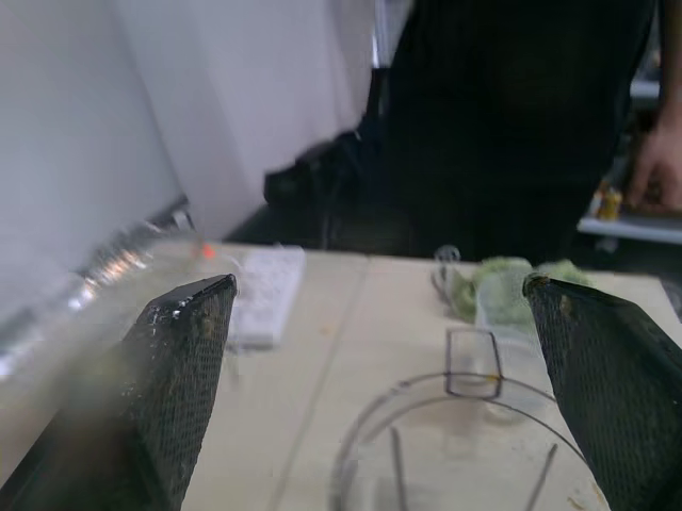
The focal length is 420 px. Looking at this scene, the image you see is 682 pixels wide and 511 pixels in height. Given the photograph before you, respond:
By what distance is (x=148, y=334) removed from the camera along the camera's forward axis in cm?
6.7

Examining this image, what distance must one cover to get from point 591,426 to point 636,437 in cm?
1.1

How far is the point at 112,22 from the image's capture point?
778 millimetres

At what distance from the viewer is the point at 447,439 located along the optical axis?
378 mm

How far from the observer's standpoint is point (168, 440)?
0.211 ft

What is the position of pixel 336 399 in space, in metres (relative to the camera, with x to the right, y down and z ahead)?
(-0.004, 0.145, 0.425)

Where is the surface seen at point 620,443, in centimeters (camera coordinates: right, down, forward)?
(4.7, 3.1, 6.8)

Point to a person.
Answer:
(512, 118)

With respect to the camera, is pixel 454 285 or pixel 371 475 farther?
pixel 454 285

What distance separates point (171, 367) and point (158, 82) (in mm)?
957

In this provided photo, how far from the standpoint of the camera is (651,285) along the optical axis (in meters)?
0.520

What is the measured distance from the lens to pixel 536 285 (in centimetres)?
9.3

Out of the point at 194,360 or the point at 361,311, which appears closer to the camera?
the point at 194,360

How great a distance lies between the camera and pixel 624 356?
0.222ft

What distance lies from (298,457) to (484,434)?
0.170 m

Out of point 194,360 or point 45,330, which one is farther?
point 45,330

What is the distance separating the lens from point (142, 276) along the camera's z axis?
1.821 feet
